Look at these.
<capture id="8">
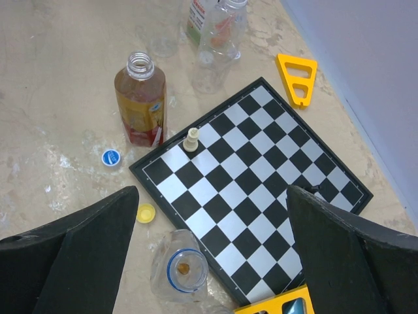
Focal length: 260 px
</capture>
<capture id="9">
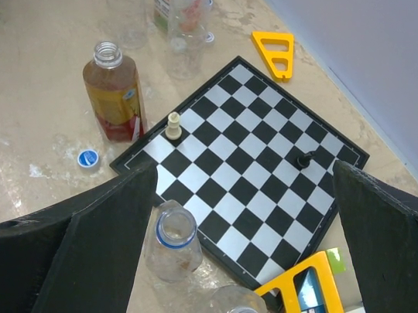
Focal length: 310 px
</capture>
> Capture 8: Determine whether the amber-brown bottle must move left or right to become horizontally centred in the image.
right
